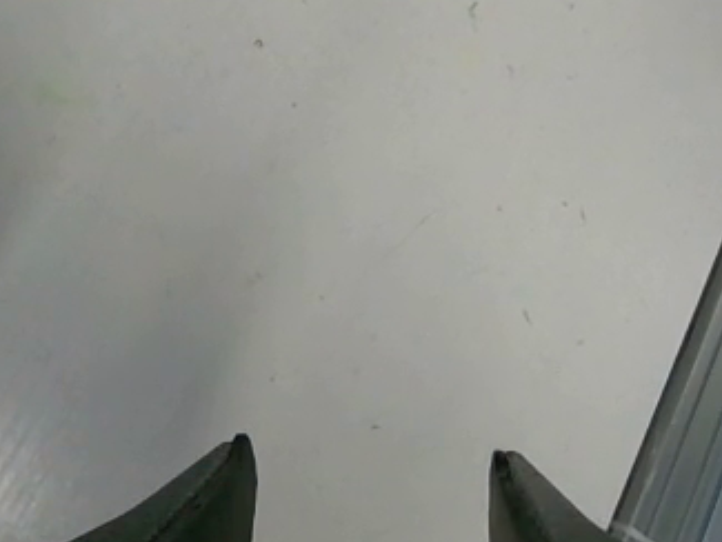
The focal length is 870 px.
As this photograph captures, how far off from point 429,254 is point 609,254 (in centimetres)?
11.8

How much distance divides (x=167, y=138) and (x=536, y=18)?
184mm

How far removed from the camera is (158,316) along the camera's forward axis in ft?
0.902

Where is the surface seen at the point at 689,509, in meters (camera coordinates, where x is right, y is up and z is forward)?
(0.184, -0.133, 0.466)

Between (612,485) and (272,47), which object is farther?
(612,485)

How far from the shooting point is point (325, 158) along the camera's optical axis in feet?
1.029

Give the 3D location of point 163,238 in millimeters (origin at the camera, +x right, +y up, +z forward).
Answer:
(-61, 10, 276)

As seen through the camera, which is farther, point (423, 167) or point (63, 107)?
point (423, 167)

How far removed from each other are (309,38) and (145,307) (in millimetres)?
110

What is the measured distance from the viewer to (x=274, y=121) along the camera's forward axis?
30.1 centimetres

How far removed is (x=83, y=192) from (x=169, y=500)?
0.167 meters

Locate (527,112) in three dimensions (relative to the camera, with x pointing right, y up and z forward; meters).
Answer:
(0.072, 0.068, 0.380)

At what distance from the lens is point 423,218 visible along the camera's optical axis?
34.3 cm

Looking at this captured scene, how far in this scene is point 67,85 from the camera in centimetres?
25.8

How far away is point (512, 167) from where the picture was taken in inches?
14.74

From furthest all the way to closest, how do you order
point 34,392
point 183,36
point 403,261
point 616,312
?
1. point 616,312
2. point 403,261
3. point 183,36
4. point 34,392

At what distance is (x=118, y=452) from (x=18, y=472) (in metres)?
0.030

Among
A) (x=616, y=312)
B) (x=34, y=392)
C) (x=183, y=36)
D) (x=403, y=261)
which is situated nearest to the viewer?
(x=34, y=392)

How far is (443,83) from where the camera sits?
1.143ft

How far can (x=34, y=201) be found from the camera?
0.252 meters

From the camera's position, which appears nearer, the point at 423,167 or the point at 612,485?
the point at 423,167

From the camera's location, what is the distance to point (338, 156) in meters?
0.318

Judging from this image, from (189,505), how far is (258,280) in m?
0.191
